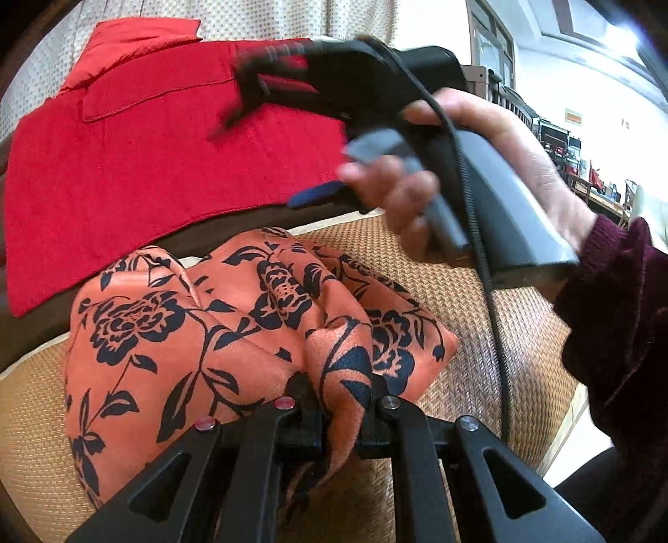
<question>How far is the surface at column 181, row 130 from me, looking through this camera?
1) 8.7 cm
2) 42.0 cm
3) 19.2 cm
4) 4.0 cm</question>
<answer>2) 42.0 cm</answer>
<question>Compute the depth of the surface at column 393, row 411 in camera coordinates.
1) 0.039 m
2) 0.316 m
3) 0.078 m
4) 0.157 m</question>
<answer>3) 0.078 m</answer>
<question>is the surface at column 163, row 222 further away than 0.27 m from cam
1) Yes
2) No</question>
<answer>1) Yes</answer>
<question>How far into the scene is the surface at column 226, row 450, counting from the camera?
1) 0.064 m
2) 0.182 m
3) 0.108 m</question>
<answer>1) 0.064 m</answer>
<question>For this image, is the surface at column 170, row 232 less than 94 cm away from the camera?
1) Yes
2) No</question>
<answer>1) Yes</answer>
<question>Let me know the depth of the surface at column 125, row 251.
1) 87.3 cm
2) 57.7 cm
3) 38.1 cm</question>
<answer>3) 38.1 cm</answer>
